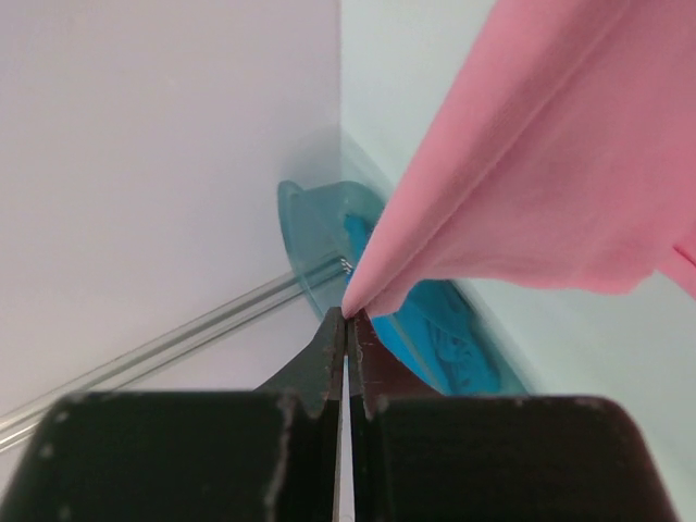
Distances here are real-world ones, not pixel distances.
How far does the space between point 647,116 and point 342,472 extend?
0.523ft

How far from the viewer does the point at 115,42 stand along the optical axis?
26.3cm

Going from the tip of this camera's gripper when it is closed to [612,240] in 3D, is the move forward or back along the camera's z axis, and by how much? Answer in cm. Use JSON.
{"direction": "forward", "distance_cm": 3.0}

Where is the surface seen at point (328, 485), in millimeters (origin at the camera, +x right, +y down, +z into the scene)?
(-3, 32, 61)

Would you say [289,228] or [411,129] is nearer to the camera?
[411,129]

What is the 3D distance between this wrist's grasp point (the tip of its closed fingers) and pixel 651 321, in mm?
158

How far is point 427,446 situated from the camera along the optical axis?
0.03m

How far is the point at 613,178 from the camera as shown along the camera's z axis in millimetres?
163

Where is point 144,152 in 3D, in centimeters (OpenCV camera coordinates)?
(-16.3, -8.8, 33.2)

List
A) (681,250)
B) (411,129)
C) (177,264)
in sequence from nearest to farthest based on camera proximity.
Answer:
1. (681,250)
2. (411,129)
3. (177,264)

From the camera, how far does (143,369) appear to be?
0.53 metres

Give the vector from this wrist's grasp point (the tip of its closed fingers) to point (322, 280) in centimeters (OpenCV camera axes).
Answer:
(-3.9, 0.4, 44.6)

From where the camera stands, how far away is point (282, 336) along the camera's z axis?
1.872 ft

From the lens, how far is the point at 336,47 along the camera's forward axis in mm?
354

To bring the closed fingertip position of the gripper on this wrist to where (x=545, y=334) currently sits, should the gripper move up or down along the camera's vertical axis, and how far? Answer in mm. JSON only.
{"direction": "down", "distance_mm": 30}

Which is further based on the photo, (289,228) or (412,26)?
(289,228)

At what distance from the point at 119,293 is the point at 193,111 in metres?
0.22

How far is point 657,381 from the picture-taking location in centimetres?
22.1

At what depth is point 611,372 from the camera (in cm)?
24.6

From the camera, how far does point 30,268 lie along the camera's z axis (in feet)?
1.16

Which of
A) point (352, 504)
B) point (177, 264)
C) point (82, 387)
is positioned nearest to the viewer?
point (352, 504)

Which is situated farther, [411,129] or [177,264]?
[177,264]

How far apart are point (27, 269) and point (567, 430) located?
42.9cm

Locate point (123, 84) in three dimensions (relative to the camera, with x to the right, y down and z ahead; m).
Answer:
(-0.155, -0.122, 0.285)

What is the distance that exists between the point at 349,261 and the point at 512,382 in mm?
269

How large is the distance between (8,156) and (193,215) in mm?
155

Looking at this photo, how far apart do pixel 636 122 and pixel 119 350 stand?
1.805 ft
